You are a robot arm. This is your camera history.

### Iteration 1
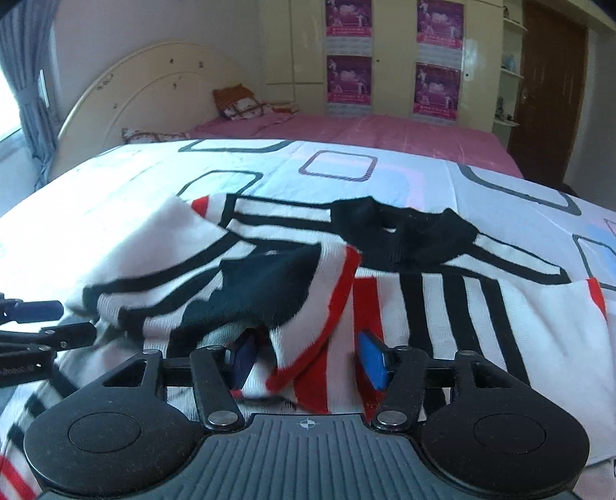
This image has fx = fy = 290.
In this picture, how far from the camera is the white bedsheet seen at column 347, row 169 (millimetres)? 388
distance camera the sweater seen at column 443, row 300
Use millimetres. 192
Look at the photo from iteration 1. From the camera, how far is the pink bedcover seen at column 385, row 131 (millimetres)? 1310
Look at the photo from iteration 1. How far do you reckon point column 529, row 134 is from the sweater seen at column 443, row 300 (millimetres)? 2991

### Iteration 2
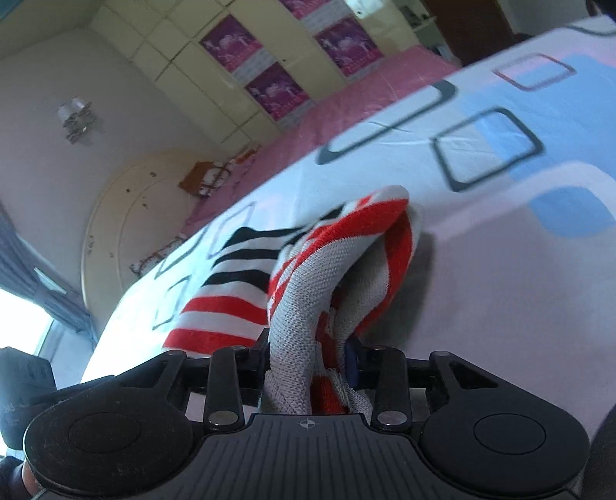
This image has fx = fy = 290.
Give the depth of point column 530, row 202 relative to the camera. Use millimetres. 156
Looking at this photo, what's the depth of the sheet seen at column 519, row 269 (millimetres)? 141
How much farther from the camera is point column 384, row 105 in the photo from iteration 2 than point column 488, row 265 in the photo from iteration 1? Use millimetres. 760
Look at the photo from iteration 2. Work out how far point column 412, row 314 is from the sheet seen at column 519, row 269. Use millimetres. 78

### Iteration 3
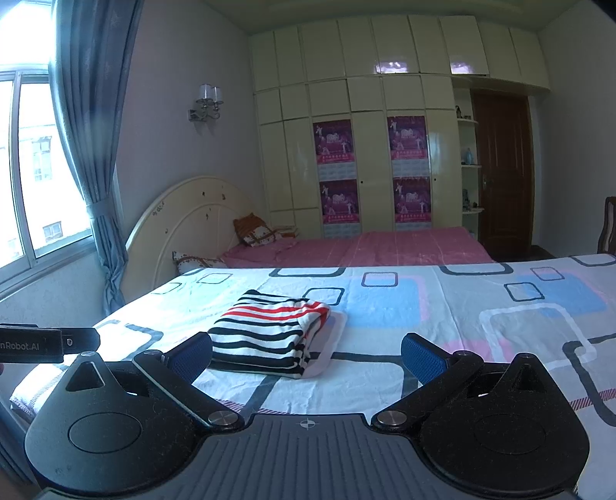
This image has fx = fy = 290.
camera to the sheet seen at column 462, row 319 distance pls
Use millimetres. 529
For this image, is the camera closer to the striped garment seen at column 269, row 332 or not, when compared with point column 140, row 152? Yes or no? Yes.
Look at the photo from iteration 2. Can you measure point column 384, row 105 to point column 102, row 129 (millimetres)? 1799
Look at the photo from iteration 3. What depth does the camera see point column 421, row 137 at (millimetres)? 2367
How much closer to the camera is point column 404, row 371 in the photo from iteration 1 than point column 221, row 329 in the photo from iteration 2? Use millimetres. 106
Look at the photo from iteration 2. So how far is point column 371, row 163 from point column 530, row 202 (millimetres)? 203
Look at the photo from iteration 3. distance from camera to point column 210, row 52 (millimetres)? 1733
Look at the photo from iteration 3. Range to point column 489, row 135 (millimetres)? 2509
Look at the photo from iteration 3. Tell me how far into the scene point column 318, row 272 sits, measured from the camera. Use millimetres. 898
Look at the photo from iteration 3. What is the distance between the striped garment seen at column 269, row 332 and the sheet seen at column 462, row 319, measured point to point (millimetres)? 390
